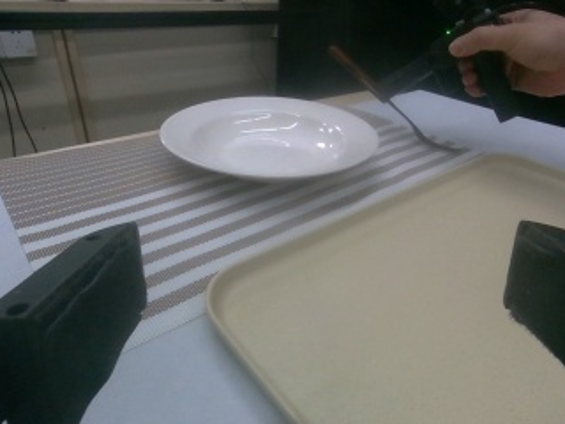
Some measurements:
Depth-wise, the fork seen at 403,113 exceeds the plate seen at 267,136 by 9.1 centimetres.
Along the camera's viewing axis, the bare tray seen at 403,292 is 23.8 centimetres out.
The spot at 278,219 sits 30.6 centimetres from the camera.
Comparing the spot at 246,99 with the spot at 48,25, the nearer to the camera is the spot at 246,99.
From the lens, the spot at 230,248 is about 27.2 centimetres away.
